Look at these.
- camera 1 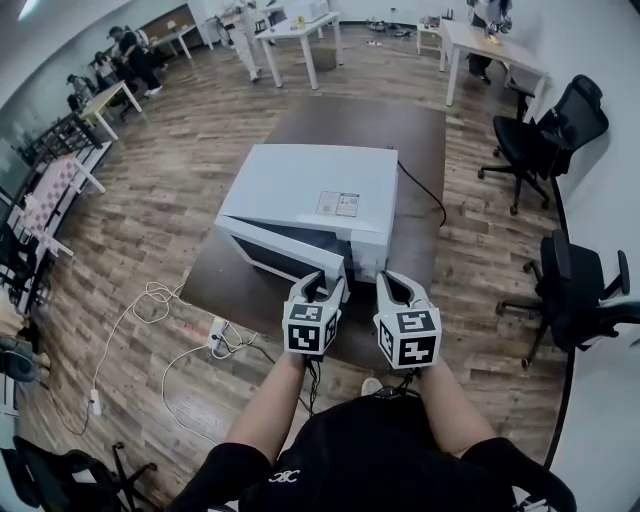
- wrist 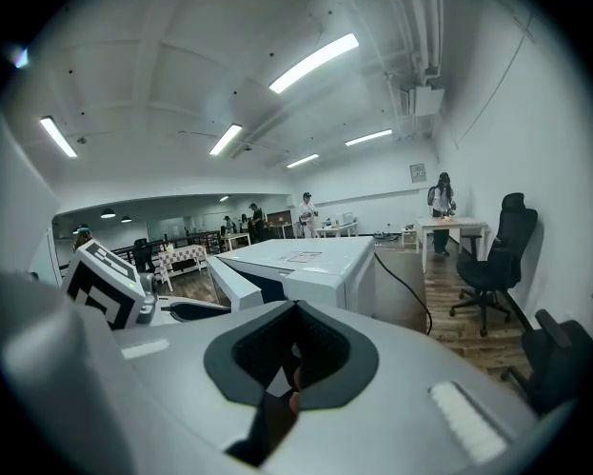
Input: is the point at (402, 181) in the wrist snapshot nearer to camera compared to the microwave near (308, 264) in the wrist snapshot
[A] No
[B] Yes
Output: A
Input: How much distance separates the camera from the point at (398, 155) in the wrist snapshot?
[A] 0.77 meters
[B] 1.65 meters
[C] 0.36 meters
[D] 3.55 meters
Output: D
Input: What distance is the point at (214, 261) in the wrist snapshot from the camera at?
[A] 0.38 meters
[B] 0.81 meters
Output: A
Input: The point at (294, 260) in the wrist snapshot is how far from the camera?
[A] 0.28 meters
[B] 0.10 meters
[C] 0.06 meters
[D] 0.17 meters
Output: A
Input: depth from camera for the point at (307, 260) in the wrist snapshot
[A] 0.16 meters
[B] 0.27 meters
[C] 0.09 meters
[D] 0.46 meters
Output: B
